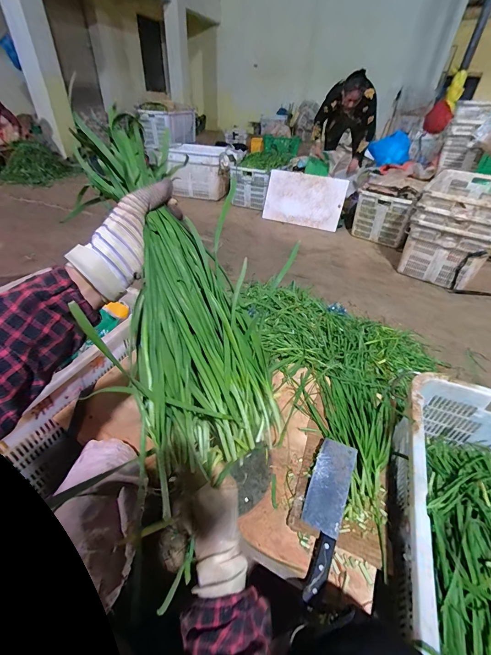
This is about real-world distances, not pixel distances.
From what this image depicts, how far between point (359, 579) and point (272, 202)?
2240 millimetres

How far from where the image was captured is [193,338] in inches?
13.37

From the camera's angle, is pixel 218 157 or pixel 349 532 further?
pixel 218 157

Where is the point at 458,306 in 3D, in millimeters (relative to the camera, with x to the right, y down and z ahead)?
(1081, -106, 1455)

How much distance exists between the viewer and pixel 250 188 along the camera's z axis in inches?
89.37

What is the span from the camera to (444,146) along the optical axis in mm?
1897

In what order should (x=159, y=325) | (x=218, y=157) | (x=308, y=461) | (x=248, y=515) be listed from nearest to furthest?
(x=159, y=325) < (x=248, y=515) < (x=308, y=461) < (x=218, y=157)

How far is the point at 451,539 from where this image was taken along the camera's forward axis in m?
0.50

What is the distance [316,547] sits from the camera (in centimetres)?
49.2

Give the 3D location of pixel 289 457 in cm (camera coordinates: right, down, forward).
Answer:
(9.5, 28.0, 61.8)

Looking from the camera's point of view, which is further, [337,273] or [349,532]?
[337,273]

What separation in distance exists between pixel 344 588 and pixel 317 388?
15.61 inches

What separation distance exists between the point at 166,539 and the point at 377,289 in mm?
1474

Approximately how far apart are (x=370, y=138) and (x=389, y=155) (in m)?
0.21

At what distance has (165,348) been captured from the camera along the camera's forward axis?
0.33m

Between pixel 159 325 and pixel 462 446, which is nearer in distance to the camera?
pixel 159 325

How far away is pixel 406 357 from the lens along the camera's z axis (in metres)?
1.11

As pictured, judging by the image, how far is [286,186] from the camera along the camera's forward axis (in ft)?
7.13

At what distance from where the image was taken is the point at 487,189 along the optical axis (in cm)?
164.0

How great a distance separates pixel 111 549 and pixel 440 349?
131.4cm

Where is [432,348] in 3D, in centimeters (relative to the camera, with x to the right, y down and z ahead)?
(79.4, 8.8, 121.8)

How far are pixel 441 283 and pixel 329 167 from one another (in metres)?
1.34

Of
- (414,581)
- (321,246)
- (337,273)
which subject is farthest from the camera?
(321,246)
